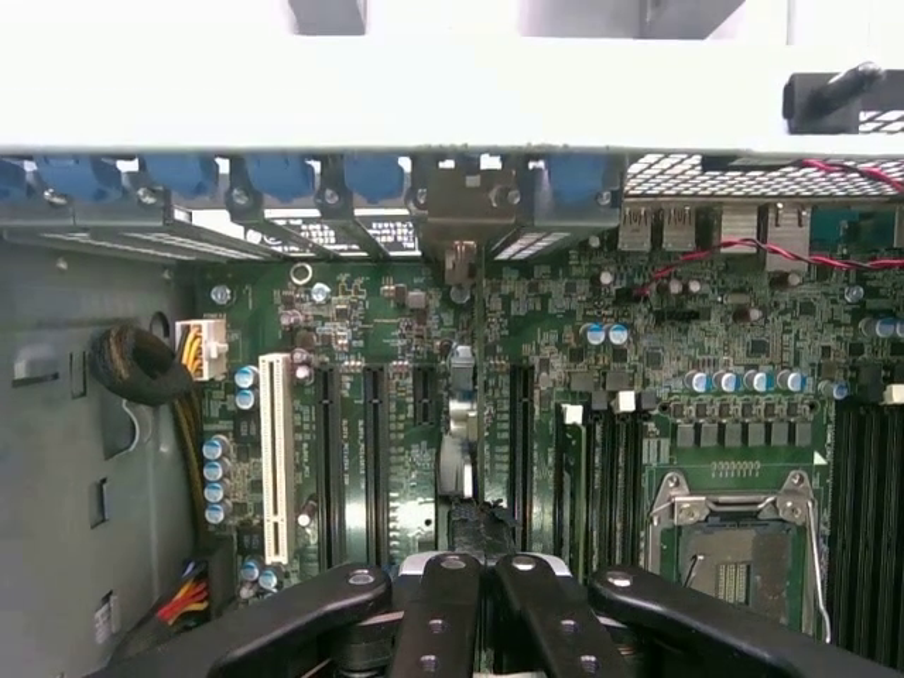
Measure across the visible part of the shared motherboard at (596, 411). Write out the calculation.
Physical span ≈ 27.9 cm
Edge pixels: (204, 387), (851, 428)
Span in the image = √((851 - 204)² + (428 - 387)²) = 648 px
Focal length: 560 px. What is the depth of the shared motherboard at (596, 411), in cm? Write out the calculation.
Distance from the camera = focal length × physical span / span in the image = 560 × 27.9 / 648 = 24.1 cm
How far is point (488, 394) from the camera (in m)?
0.238
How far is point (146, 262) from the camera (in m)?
0.205
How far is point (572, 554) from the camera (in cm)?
23.9
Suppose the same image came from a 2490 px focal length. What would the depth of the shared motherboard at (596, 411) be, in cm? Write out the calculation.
Distance from the camera = focal length × physical span / span in the image = 2490 × 27.9 / 648 = 107.2 cm
